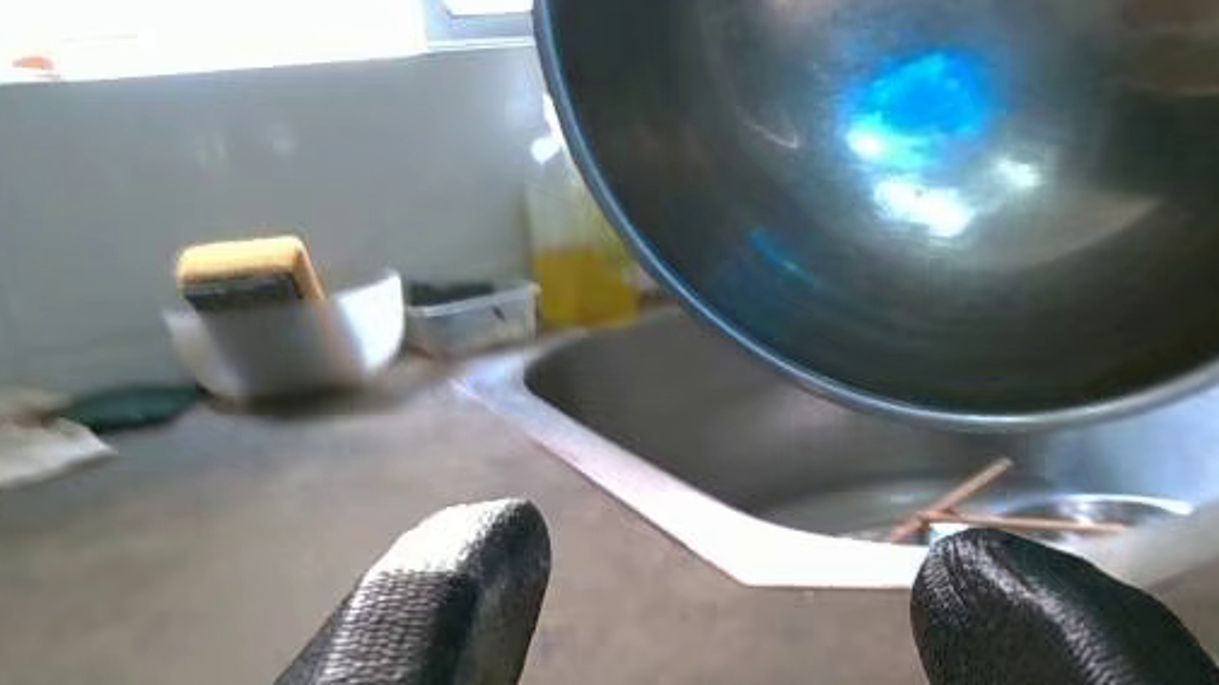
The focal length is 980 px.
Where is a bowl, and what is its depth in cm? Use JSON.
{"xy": [302, 346], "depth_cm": 53.5}
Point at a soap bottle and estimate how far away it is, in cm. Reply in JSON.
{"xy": [587, 273], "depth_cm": 66.3}
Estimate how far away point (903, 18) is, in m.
0.189
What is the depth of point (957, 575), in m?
0.098
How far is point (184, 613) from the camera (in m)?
0.313
